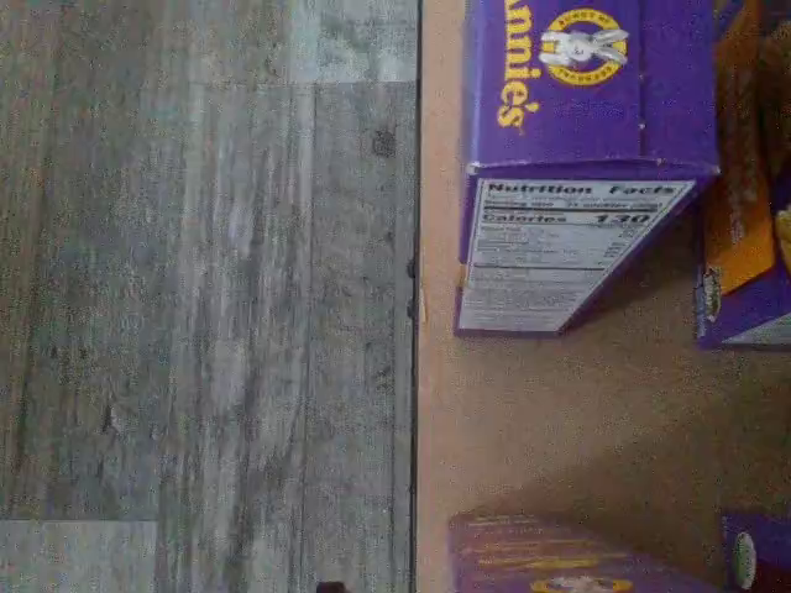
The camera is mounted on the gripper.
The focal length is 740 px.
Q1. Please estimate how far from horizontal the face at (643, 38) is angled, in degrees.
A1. 6

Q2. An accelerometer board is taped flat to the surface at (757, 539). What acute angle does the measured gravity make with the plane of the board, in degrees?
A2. 2

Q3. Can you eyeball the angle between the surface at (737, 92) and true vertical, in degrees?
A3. 3

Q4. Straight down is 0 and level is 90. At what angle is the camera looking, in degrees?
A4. 13

